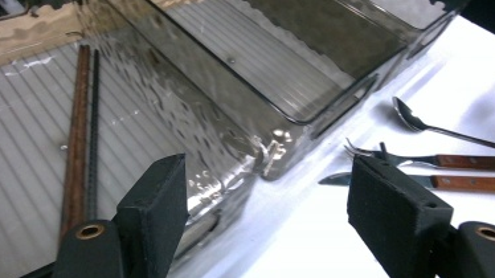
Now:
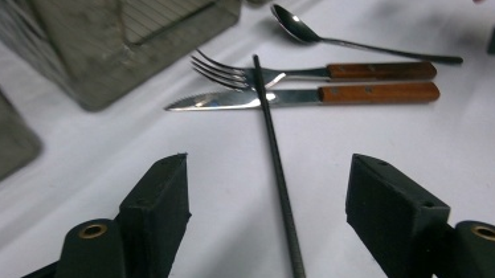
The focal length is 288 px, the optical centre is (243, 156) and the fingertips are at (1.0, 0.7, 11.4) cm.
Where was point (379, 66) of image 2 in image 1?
[479, 160]
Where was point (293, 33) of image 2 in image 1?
[406, 121]
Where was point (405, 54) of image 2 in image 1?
out of view
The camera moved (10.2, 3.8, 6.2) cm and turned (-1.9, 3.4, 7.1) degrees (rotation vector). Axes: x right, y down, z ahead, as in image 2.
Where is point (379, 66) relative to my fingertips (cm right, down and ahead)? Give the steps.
In image 1: (479, 160)
Lens distortion: small
With the camera's turn undone = (479, 160) rotated by (1.9, -3.4, -7.1) degrees = (450, 124)
Parallax in x = 450 - 379 = 71 px
Pixels from centre = 450 - 243 = 207 px
Depth = (focal length * move right - pixels from centre * move ahead) / parallax = (288 * 10.2 - 207 * 6.2) / 71 = (2937.6 - 1283.4) / 71 = 1654.2 / 71 = 23.3 cm
Right of the camera = (x - centre x) * depth / focal length = (379 - 243) * 23.3 / 288 = 11.0 cm
Down from the camera = (y - centre y) * depth / focal length = (66 - 156) * 23.3 / 288 = -7.3 cm
Offset = (right, down, depth) - fingertips = (11.0, -7.3, 23.3) - (1.0, 0.7, 11.4) = (10.0, -8.0, 11.9) cm
Would the fingertips close on that exact spot? no
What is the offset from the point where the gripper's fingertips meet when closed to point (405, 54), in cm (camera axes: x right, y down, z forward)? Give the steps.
In image 1: out of view, so can't triangulate
Depth ≈ 25.7 cm
Right of the camera = (x - centre x) * depth / focal length = (405 - 243) * 25.7 / 288 = 14.5 cm
Down from the camera = (y - centre y) * depth / focal length = (54 - 156) * 25.7 / 288 = -9.1 cm
Offset = (right, down, depth) - fingertips = (14.5, -9.1, 25.7) - (1.0, 0.7, 11.4) = (13.5, -9.8, 14.3) cm
Would the fingertips close on that exact spot? no
